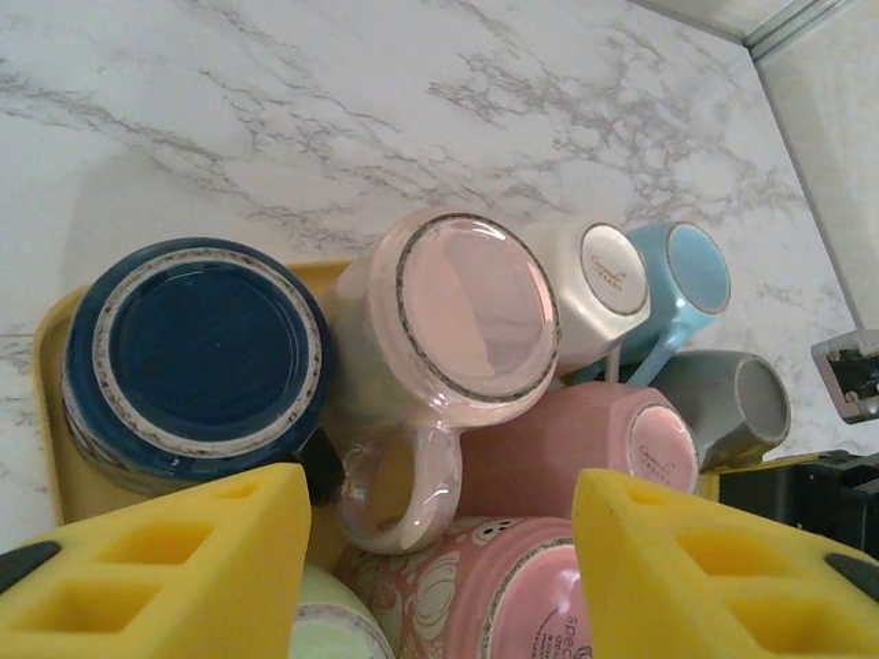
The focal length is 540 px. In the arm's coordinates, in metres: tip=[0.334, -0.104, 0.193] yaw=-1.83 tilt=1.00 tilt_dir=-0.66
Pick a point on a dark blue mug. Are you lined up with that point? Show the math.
Dark blue mug: pixel (197, 371)
Going straight down, the gripper lands at: (234, 517)
Error right in the image ≈ -0.035 m
Error up in the image ≈ 0.041 m
Image right, in the arm's axes = (cos(yaw), sin(yaw)) = (cos(-1.83), sin(-1.83)) = (-0.256, -0.967)
Image up, in the arm's axes = (-sin(yaw), cos(yaw)) = (0.967, -0.256)
Move = error right × image right + error up × image up = -0.035 × (-0.256, -0.967) + 0.041 × (0.967, -0.256) = (0.049, 0.023) m
New position = tip + move = (0.334, -0.104) + (0.049, 0.023) = (0.383, -0.081) m
Distance to move = √(0.049² + 0.023²) = 0.054 m
Lined up (within 0.02 m)? 0.054 ≥ 0.02, so no
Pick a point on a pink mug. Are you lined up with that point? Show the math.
Pink mug: pixel (496, 591)
Going straight down, the gripper lands at: (234, 517)
Error right in the image ≈ 0.058 m
Error up in the image ≈ -0.022 m
Image right, in the arm's axes = (cos(yaw), sin(yaw)) = (cos(-1.83), sin(-1.83)) = (-0.256, -0.967)
Image up, in the arm's axes = (-sin(yaw), cos(yaw)) = (0.967, -0.256)
Move = error right × image right + error up × image up = 0.058 × (-0.256, -0.967) + (-0.022) × (0.967, -0.256) = (-0.036, -0.050) m
New position = tip + move = (0.334, -0.104) + (-0.036, -0.050) = (0.298, -0.154) m
Distance to move = √((-0.036)² + (-0.050)²) = 0.062 m
Lined up (within 0.02 m)? 0.062 ≥ 0.02, so no
